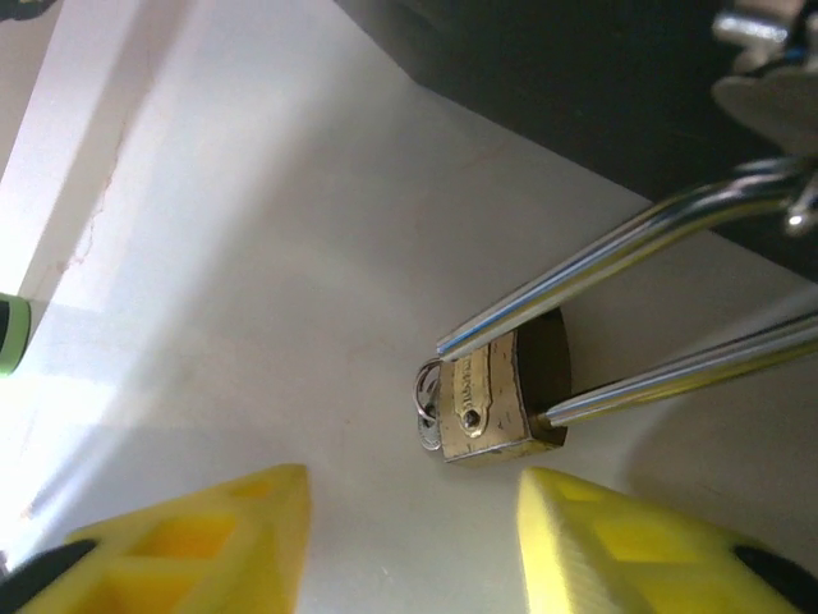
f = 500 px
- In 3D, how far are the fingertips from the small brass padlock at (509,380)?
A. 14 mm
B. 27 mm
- B
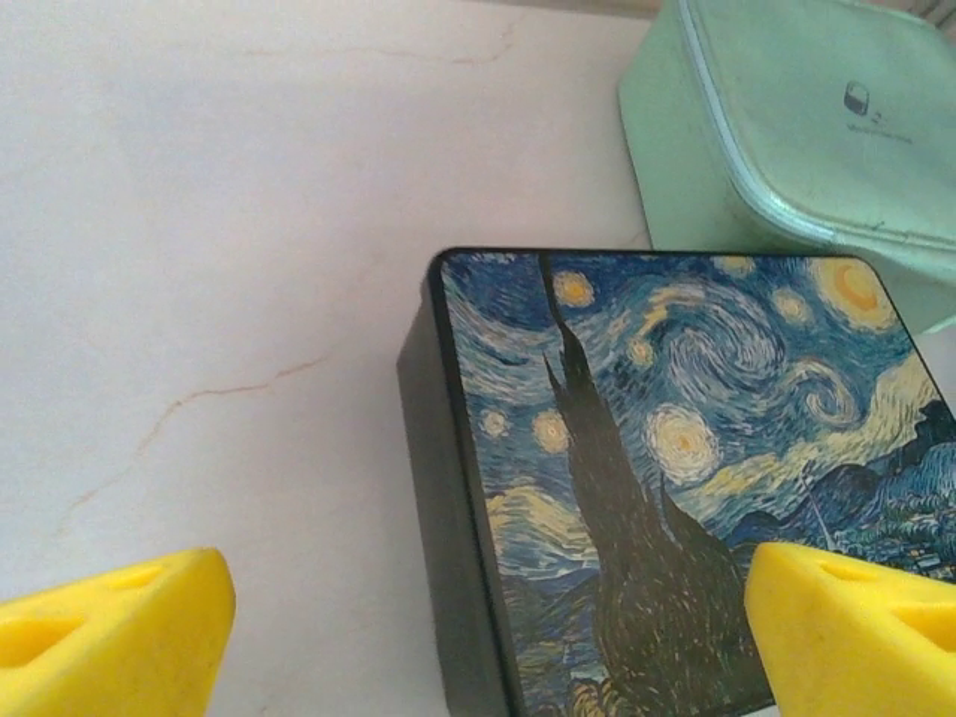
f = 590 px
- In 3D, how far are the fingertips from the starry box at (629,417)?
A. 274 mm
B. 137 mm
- B
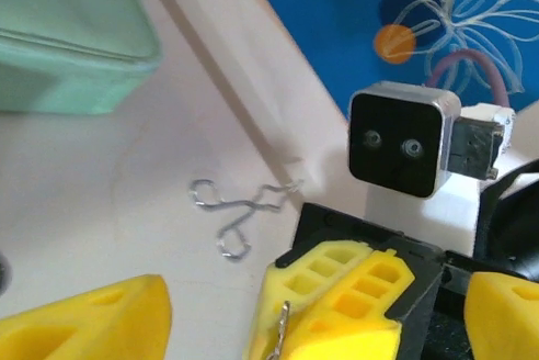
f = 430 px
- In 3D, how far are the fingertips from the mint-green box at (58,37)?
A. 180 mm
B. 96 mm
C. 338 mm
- C
